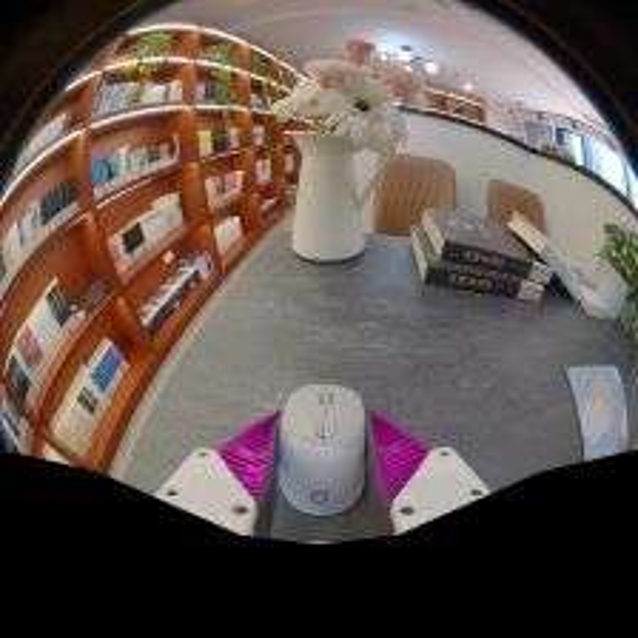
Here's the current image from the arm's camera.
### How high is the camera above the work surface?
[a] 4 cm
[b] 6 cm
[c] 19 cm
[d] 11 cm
c

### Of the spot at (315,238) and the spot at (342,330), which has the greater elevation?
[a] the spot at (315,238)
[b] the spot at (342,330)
a

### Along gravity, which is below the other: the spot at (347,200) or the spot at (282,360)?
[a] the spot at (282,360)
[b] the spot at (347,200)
a

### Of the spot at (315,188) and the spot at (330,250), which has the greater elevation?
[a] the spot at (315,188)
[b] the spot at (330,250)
a

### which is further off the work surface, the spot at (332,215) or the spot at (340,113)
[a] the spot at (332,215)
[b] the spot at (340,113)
b

